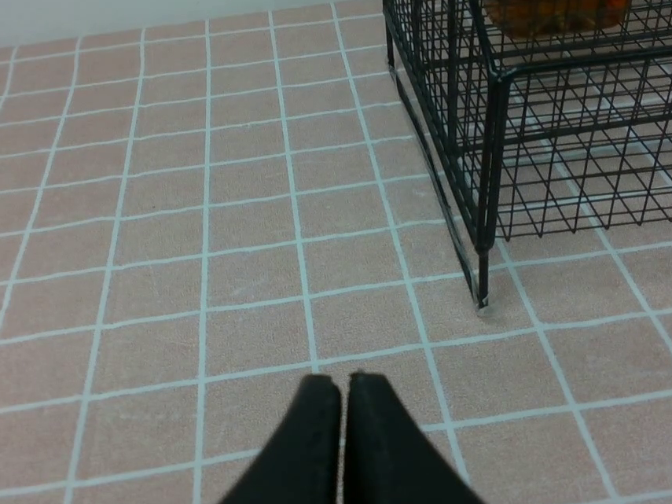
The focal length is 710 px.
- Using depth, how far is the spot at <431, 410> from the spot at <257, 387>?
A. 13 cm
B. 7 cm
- B
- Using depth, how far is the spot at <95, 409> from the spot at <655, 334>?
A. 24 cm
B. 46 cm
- A
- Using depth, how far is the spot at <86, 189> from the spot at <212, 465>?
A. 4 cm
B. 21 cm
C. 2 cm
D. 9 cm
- B
